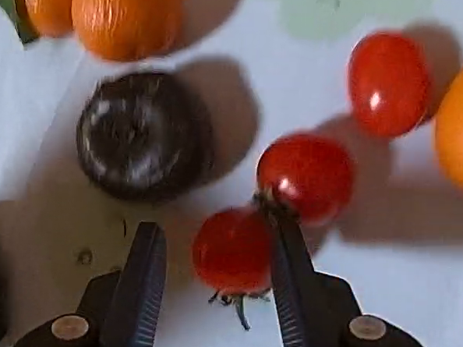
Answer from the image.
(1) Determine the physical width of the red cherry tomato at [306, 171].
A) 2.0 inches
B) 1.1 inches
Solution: B)
